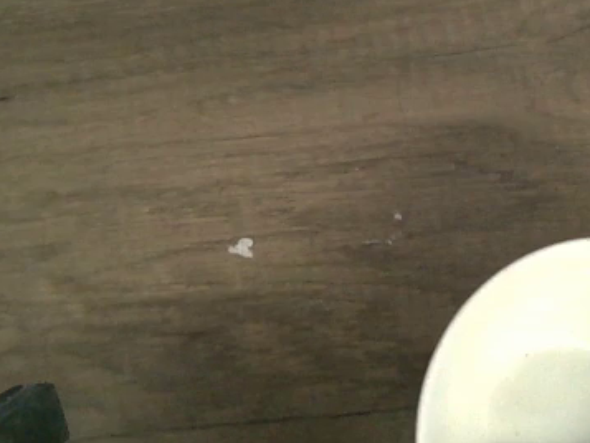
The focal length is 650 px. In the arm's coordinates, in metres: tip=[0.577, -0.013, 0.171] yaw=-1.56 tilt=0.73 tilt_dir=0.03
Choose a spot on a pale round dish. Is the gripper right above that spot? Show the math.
Pale round dish: at (556, 369)
Going straight down, the gripper lands at: (374, 398)
Gap right in the image: about 0.066 m
Gap up in the image: about 0.009 m
Image right, in the arm's axes = (cos(yaw), sin(yaw)) = (cos(-1.56), sin(-1.56)) = (0.011, -1.000)
Image up, in the arm's axes = (-sin(yaw), cos(yaw)) = (1.000, 0.011)
Move = gap right * image right + gap up * image up = 0.066 * (0.011, -1.000) + 0.009 * (1.000, 0.011) = (0.010, -0.066) m
Goal = tip + move = (0.577, -0.013) + (0.010, -0.066) = (0.587, -0.079) m
Distance to move = sqrt(0.010^2 + (-0.066)^2) = 0.067 m
Lined up (within 0.02 m)? 0.067 >= 0.02, so no
